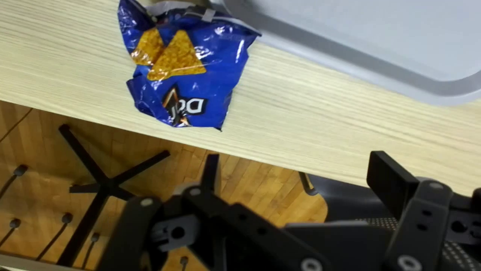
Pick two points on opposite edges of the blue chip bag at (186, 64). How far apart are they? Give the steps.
True size ≈ 10.6 cm
Edge pixels: (123, 38), (235, 85)
Size in pixels = √((235 - 123)² + (85 - 38)²) = 121 px
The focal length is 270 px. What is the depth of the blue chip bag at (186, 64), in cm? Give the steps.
Distance = focal length × true size / size in pixels = 270 × 10.6 / 121 = 23.7 cm
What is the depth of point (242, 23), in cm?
22.8
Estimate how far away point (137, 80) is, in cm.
26.9
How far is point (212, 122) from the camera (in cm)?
31.3
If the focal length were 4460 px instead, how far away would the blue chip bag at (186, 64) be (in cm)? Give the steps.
Distance = focal length × true size / size in pixels = 4460 × 10.6 / 121 = 390.7 cm
